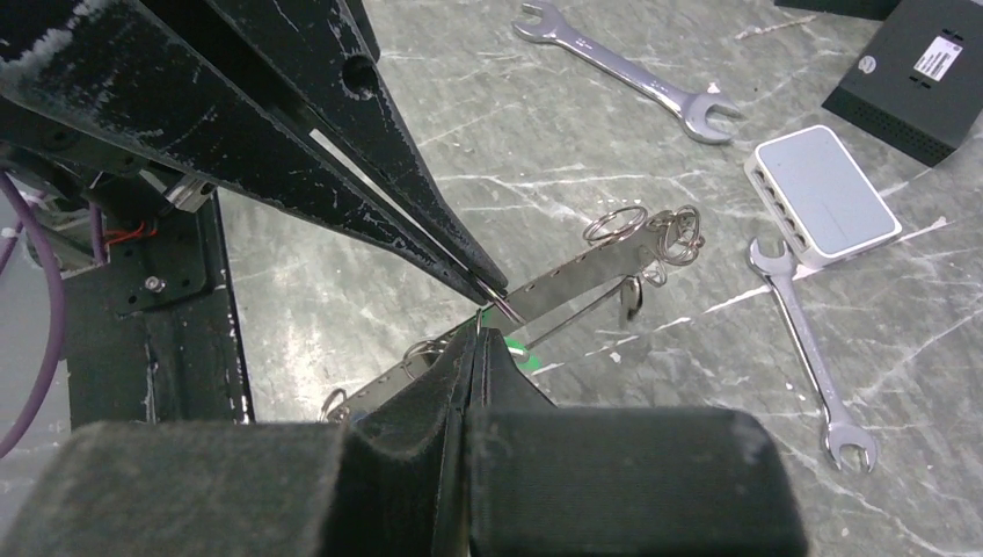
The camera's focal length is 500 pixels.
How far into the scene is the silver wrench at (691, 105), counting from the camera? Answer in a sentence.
The silver wrench at (691, 105) lies at roughly 42.8 cm from the camera.
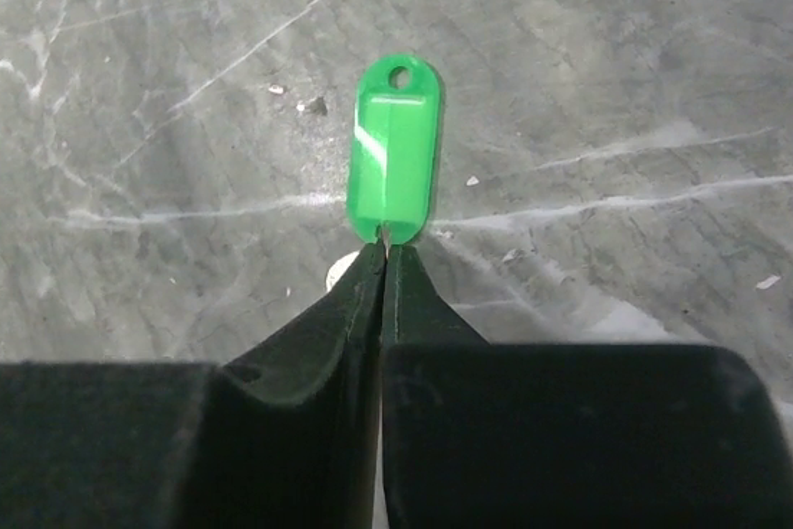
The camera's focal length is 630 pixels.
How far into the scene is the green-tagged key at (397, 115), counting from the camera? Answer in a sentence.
The green-tagged key at (397, 115) lies at roughly 15.7 cm from the camera.
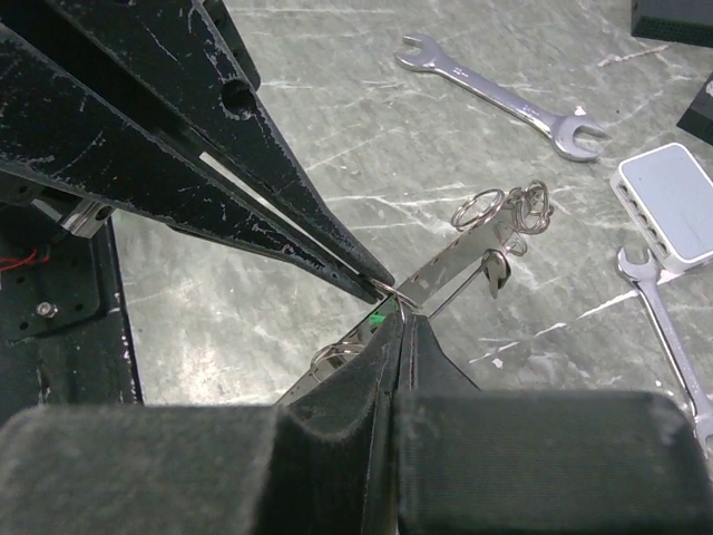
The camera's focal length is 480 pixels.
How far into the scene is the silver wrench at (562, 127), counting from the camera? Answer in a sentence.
The silver wrench at (562, 127) lies at roughly 44.9 cm from the camera.
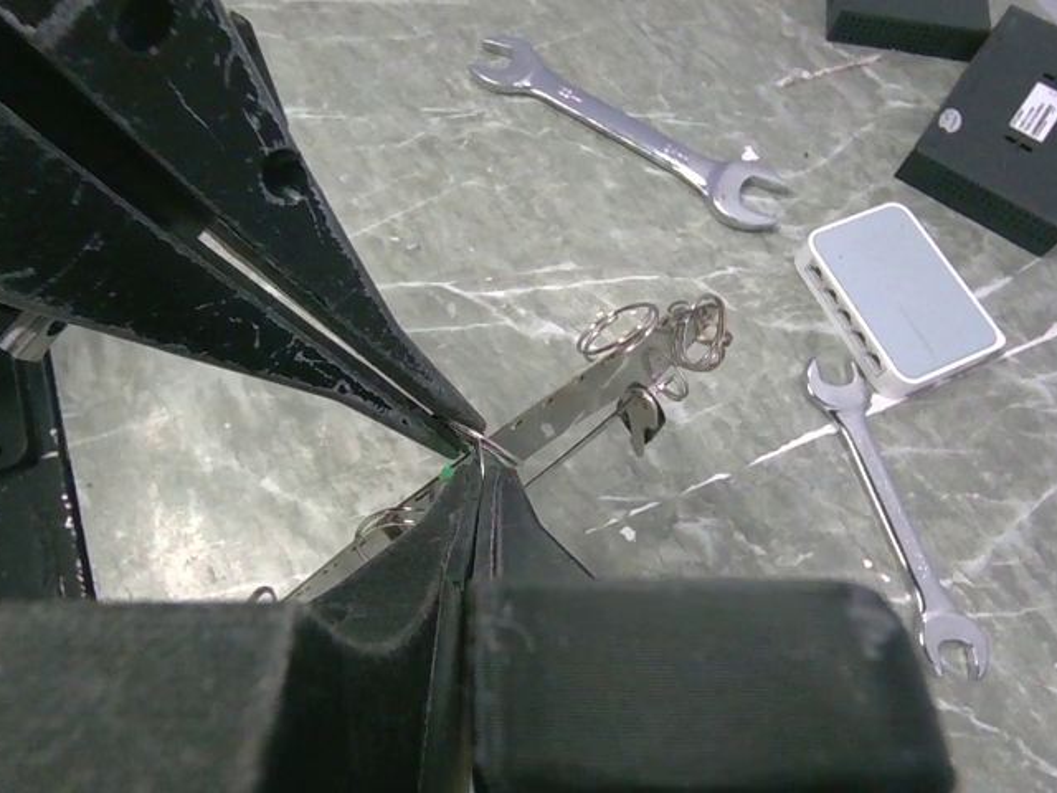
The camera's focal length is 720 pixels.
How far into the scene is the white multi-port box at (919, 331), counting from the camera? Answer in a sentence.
The white multi-port box at (919, 331) lies at roughly 38.8 cm from the camera.
